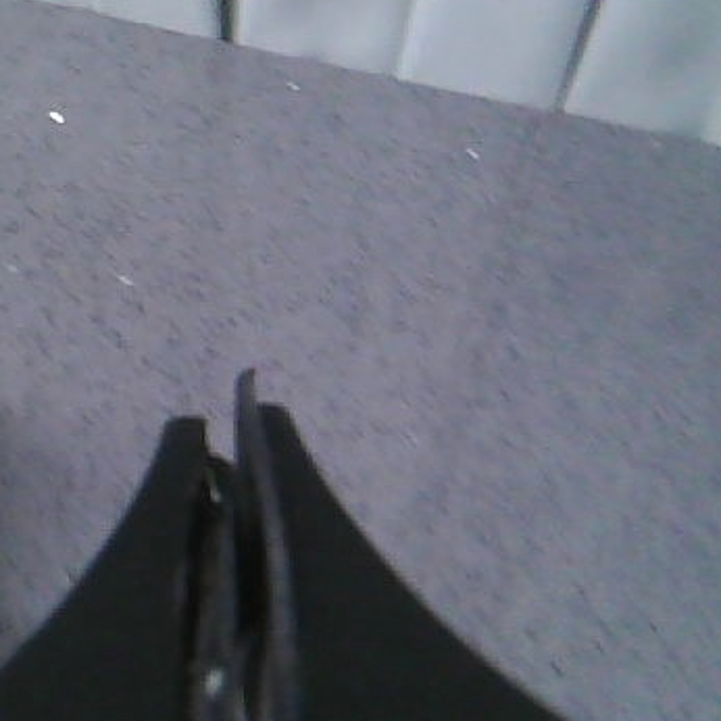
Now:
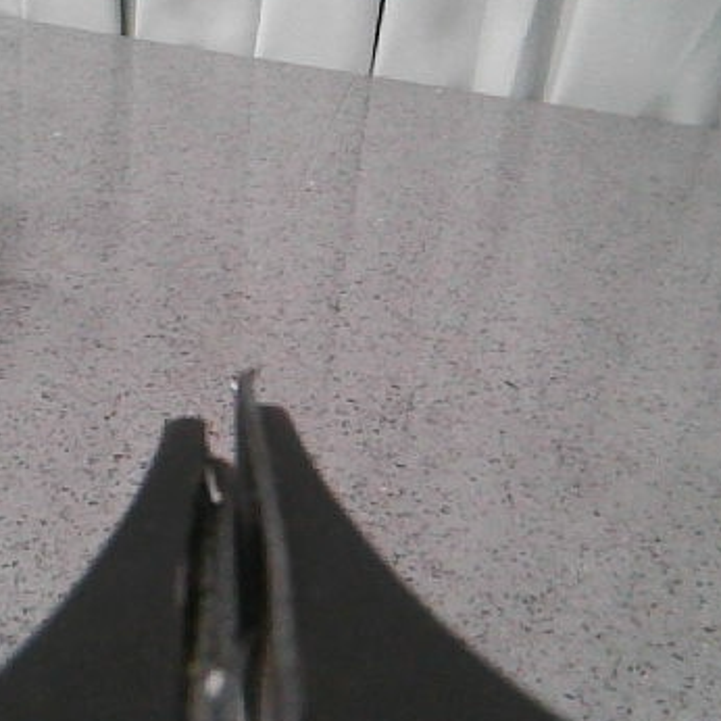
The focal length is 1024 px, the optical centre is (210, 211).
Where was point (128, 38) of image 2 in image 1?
[226, 42]
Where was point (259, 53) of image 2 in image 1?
[404, 73]
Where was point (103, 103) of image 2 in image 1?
[198, 204]
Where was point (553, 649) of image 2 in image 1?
out of view
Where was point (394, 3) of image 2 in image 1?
[605, 29]
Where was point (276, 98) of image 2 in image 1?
[430, 178]
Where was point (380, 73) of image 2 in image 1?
[573, 109]
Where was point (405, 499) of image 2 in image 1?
out of view
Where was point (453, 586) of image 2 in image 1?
out of view
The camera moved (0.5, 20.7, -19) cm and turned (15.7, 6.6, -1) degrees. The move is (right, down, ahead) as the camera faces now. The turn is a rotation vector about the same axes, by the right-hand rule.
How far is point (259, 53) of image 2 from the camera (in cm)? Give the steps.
Same point in image 1: (404, 73)
Lens distortion: small
With the camera's turn undone = (404, 73) rotated by (-15.7, -6.6, 1) degrees = (283, 358)
Parallax in y = 358 - 53 = 305 px
Pixels from centre = 358 - 211 = 147 px
Depth = (focal length * move down - pixels from centre * move ahead) / parallax = (1024 * 20.7 - 147 * (-19)) / 305 = (21196.8 - (-2793)) / 305 = 23989.8 / 305 = 78.7 cm
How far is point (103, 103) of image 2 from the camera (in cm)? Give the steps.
Same point in image 1: (198, 204)
Lens distortion: small
With the camera's turn undone = (198, 204) rotated by (-15.7, -6.6, 1) degrees = (74, 491)
Parallax in y = 491 - 103 = 388 px
Pixels from centre = 491 - 211 = 280 px
Depth = (focal length * move down - pixels from centre * move ahead) / parallax = (1024 * 20.7 - 280 * (-19)) / 388 = (21196.8 - (-5320)) / 388 = 26516.8 / 388 = 68.3 cm
